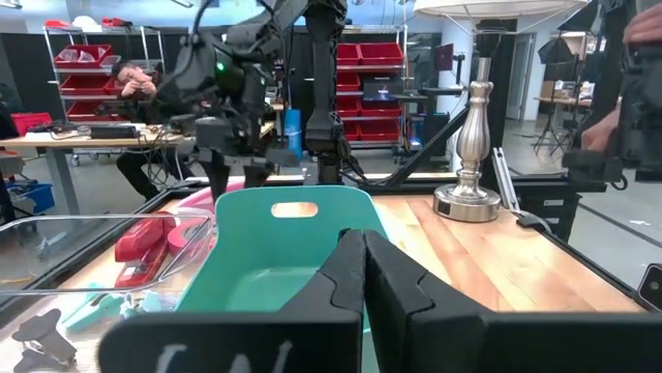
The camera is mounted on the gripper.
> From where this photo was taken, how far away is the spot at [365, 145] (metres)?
4.714 m.
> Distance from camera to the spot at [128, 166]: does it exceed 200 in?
Nope.
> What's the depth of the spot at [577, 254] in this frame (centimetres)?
50.4 cm.
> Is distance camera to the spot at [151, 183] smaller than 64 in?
Nope.
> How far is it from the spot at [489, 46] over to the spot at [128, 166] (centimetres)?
308.1 cm.
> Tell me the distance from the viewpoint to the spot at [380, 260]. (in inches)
3.2 in.
